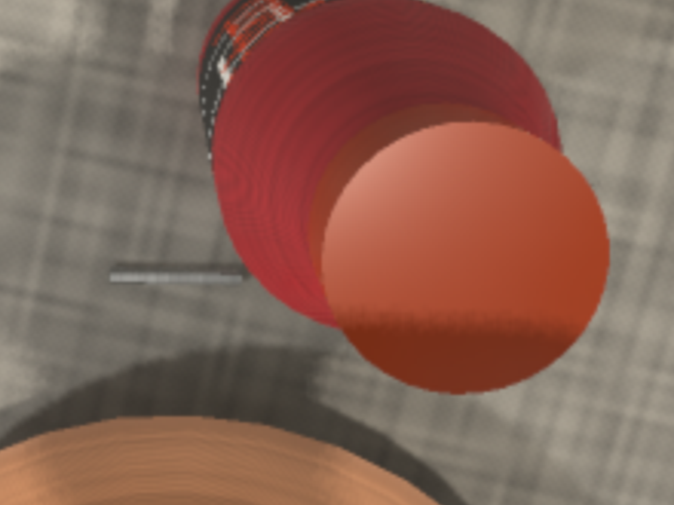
the depth at the surface at x=289, y=356?
A: 30.0 centimeters
B: 7.9 centimeters
C: 15.4 centimeters
=> A: 30.0 centimeters
Find the depth of the surface at x=145, y=390.
A: 29.7 centimeters
B: 17.8 centimeters
=> A: 29.7 centimeters
Estimate the distance from the camera to the bottle at x=412, y=200.
A: 13.5 centimeters
B: 8.4 centimeters
=> A: 13.5 centimeters
How far is the surface at x=350, y=423 from where the picture was taken?
A: 15.2 centimeters
B: 61.7 centimeters
C: 7.5 centimeters
D: 30.6 centimeters
=> D: 30.6 centimeters
Depth to the surface at x=672, y=78, please.
A: 7.3 centimeters
B: 14.6 centimeters
C: 29.4 centimeters
D: 3.6 centimeters
=> C: 29.4 centimeters
How much is the distance from the surface at x=145, y=390 to the surface at x=384, y=87?
A: 16.0 centimeters
B: 8.3 centimeters
C: 30.6 centimeters
D: 58.7 centimeters
=> A: 16.0 centimeters
How far away does the surface at x=108, y=426 sit from the point where this was shot?
A: 4.7 centimeters
B: 15.2 centimeters
C: 27.4 centimeters
D: 8.5 centimeters
=> C: 27.4 centimeters
When you look at this photo, can you tell me which of the two, the surface at x=384, y=87 or the surface at x=583, y=1, is positioned farther away from the camera that took it?
A: the surface at x=583, y=1
B: the surface at x=384, y=87
=> A: the surface at x=583, y=1
